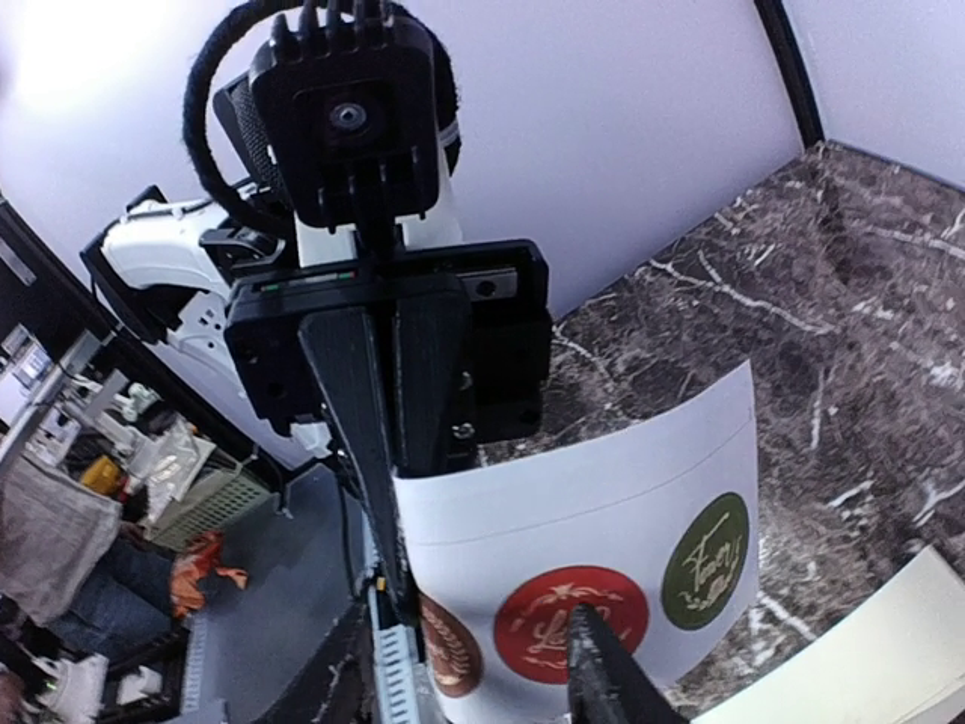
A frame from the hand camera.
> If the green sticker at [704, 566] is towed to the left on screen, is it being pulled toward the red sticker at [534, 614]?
Yes.
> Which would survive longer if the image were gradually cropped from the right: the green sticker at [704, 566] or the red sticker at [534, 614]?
The red sticker.
